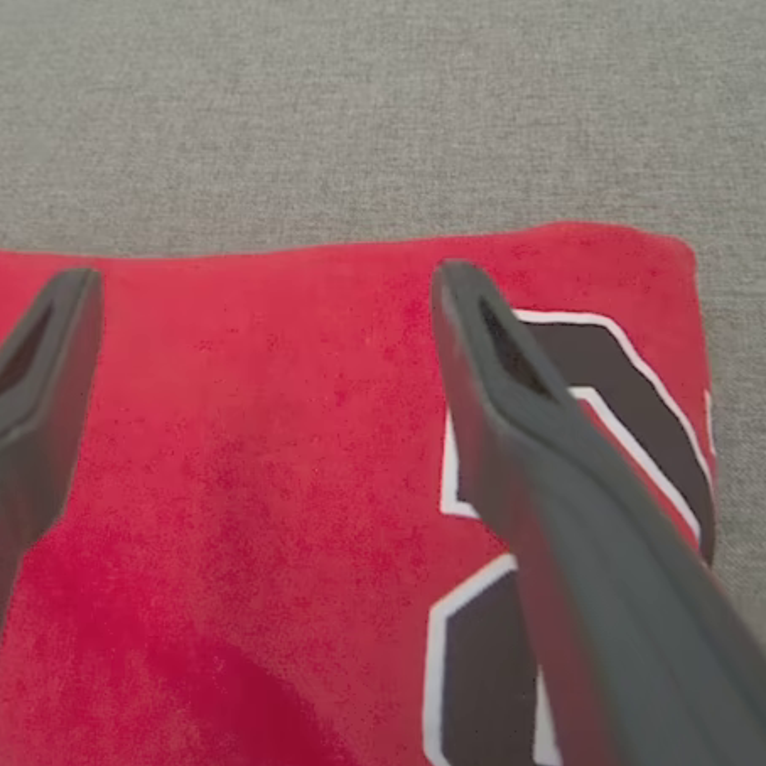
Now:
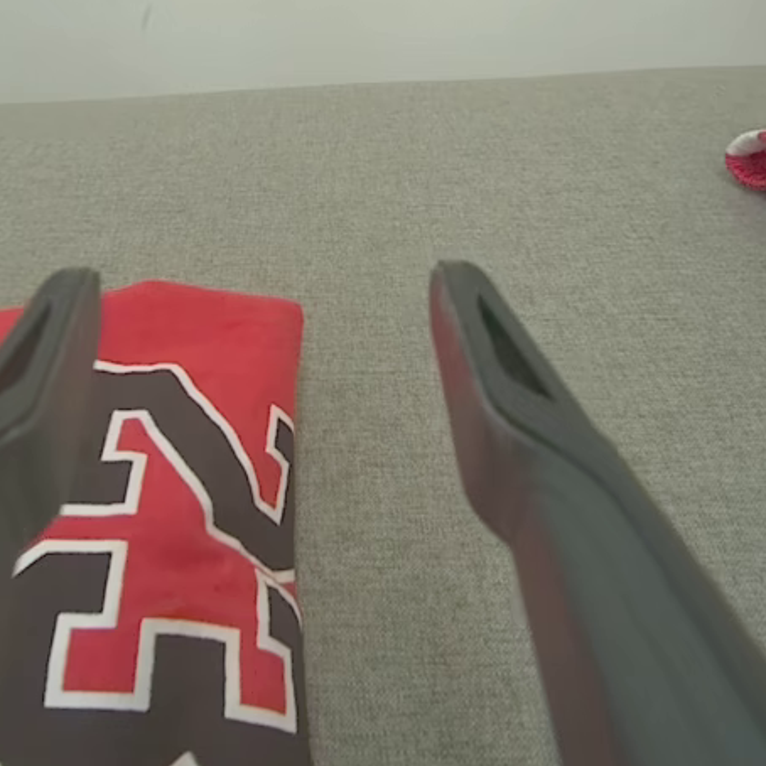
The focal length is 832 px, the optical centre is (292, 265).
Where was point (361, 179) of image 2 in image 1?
out of view
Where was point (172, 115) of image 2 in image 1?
out of view
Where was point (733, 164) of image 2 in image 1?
out of view
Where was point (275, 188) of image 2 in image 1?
out of view
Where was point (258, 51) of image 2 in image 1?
out of view
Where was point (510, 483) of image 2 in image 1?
on the gripper
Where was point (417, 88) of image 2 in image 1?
out of view
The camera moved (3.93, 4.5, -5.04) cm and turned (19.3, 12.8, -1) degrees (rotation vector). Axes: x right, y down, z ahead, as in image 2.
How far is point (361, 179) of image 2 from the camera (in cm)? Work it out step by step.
Match in image 1: out of view, so can't triangulate
Estimated depth ≈ 36.0 cm
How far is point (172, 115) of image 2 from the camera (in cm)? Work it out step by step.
Match in image 1: out of view, so can't triangulate
Estimated depth ≈ 43.8 cm
